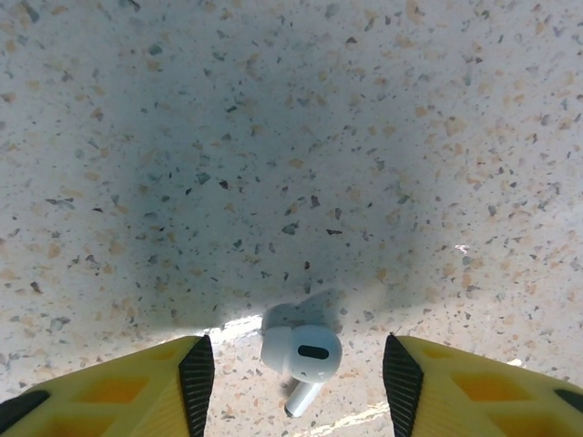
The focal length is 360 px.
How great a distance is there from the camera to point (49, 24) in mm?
80

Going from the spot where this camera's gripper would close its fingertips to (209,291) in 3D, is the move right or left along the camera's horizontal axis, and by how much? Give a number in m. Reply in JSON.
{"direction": "left", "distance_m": 0.025}

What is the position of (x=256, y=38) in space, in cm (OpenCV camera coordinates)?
(-0.9, -4.4, 8.4)

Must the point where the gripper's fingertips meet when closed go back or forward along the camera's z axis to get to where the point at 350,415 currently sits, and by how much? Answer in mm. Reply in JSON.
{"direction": "forward", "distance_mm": 23}

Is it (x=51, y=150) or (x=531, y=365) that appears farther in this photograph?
(x=531, y=365)

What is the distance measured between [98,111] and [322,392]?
0.336 feet

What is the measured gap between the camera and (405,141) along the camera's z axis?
0.093 meters

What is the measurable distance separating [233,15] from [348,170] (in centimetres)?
4.6

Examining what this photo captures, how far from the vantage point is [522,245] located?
10.3cm

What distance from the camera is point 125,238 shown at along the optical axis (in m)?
0.095

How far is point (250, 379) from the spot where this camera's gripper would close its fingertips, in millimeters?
26

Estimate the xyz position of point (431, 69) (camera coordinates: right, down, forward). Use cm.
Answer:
(3.5, -3.8, 8.9)

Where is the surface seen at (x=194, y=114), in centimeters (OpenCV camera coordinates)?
(-2.4, -2.7, 8.8)

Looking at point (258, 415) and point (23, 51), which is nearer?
point (23, 51)

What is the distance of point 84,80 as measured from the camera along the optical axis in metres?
0.084

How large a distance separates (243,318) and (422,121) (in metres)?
0.073

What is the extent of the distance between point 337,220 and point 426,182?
26 millimetres

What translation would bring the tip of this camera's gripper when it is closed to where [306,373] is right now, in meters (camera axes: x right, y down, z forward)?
(0.002, 0.006, 0.003)

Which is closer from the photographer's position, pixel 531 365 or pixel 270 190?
pixel 270 190

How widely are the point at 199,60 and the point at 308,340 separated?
7.7cm

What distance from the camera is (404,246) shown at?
0.101 meters

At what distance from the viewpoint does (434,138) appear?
93 mm

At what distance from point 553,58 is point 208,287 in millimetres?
109

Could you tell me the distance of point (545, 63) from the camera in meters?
0.090

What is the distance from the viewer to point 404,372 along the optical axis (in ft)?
0.258
